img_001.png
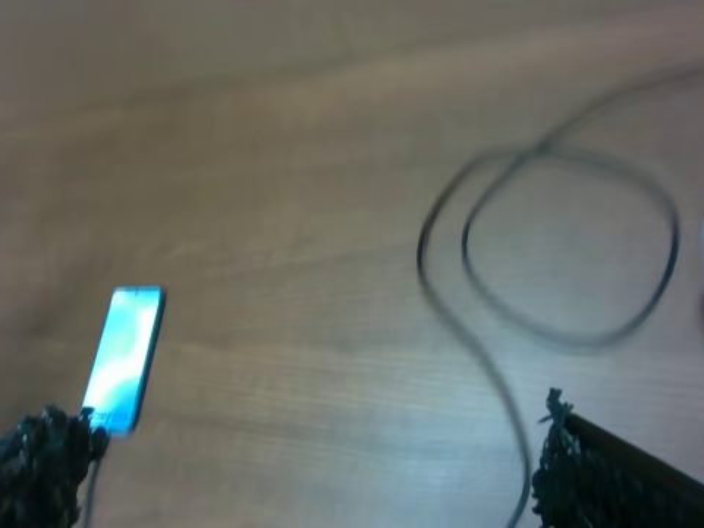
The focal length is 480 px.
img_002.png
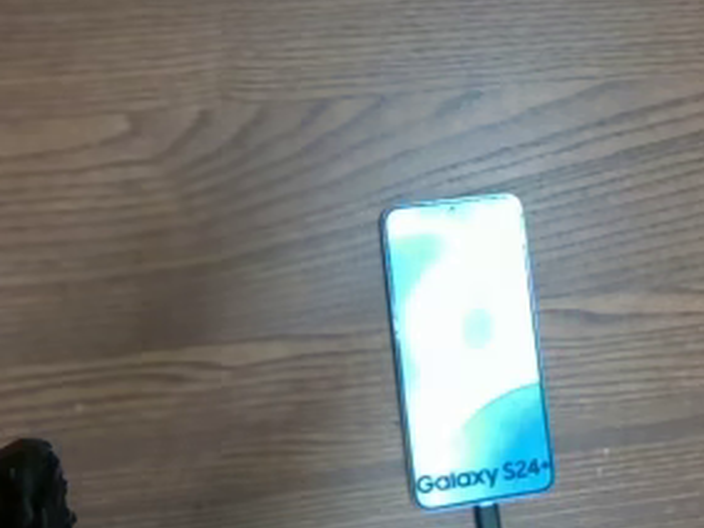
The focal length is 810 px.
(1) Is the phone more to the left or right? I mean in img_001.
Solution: left
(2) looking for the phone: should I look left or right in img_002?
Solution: right
